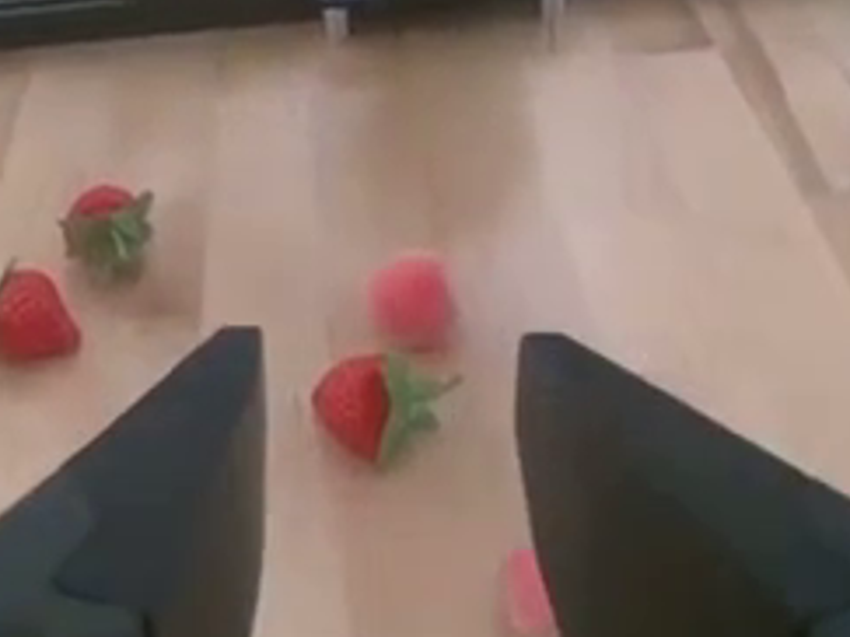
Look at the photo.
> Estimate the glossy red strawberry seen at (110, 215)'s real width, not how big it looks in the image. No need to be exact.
Roughly 3 centimeters.
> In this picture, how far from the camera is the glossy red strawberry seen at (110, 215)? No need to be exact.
44 centimeters, roughly.
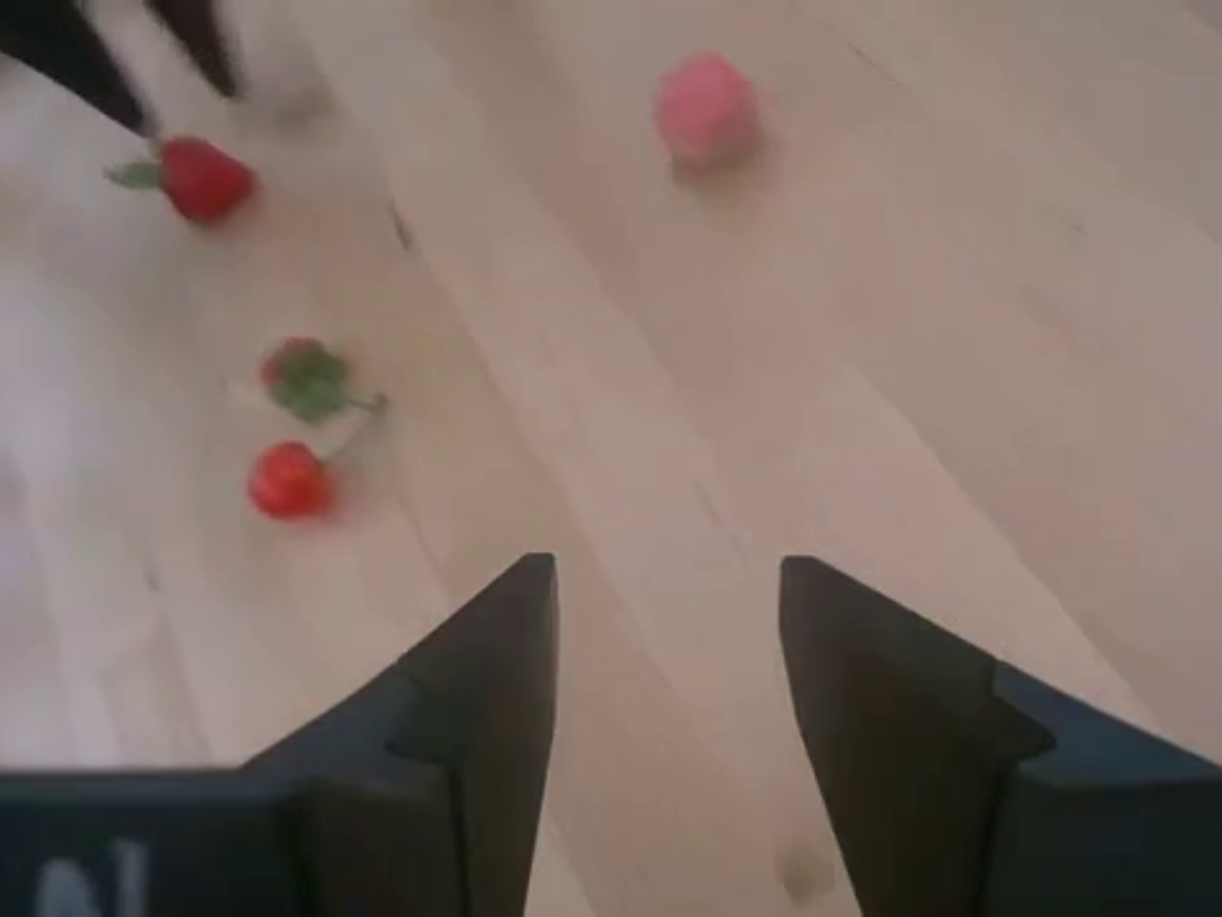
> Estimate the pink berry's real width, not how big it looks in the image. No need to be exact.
Roughly 3 centimeters.
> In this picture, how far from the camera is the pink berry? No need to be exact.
26 centimeters, roughly.
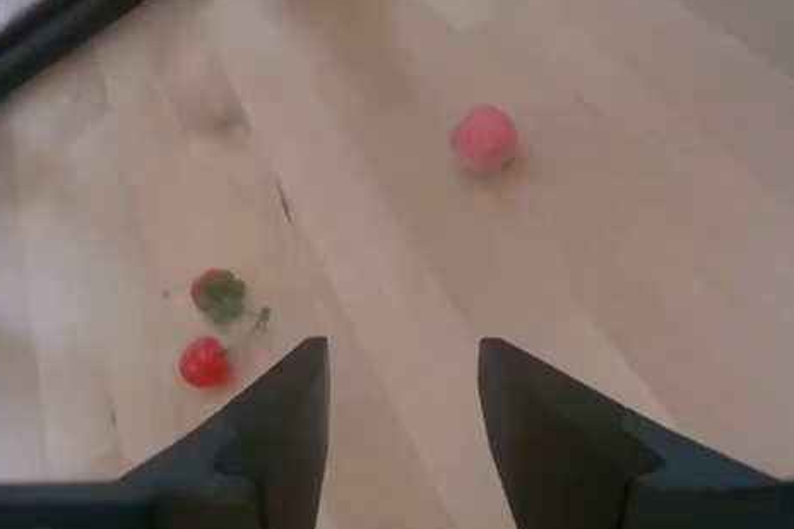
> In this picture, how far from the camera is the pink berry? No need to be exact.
27 centimeters, roughly.
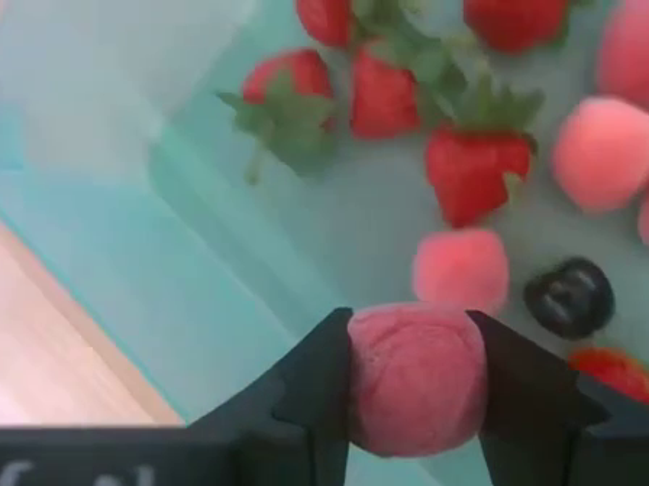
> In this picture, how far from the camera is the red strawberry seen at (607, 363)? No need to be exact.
14 centimeters, roughly.
